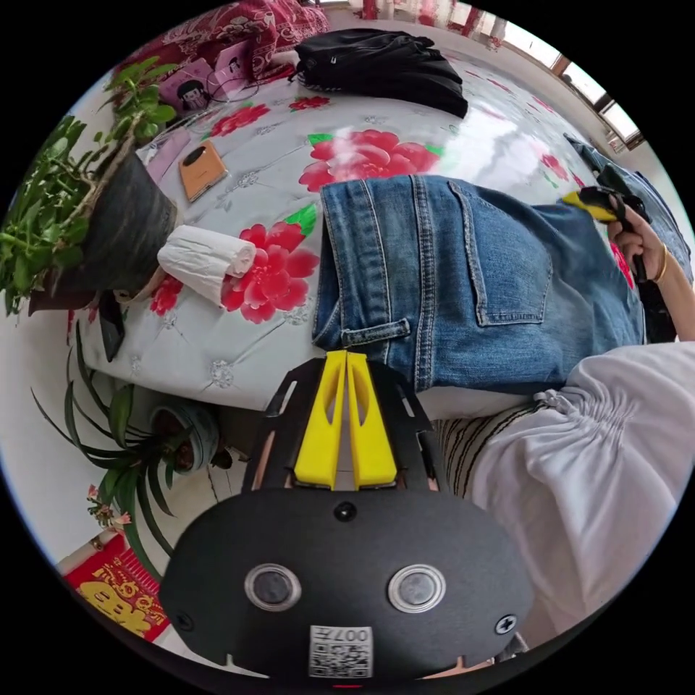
Depth estimate for the point at (182, 453), please. I need it in centimetres.
52.7 cm

Need to know if the point at (313, 507) is further from the camera than the point at (225, 355).
no

Would you say the point at (272, 355) sits under 40 cm away from the camera?
yes

Measure the straight-line distance from the point at (274, 318) to the point at (208, 242). I need it in centimetres.
12.8 cm

How much distance separates the camera from the point at (274, 318) (centimetres)?
21.7 cm

how far away is the point at (208, 242) from the camera in this shot
I need it in centimetres.
18.6 cm

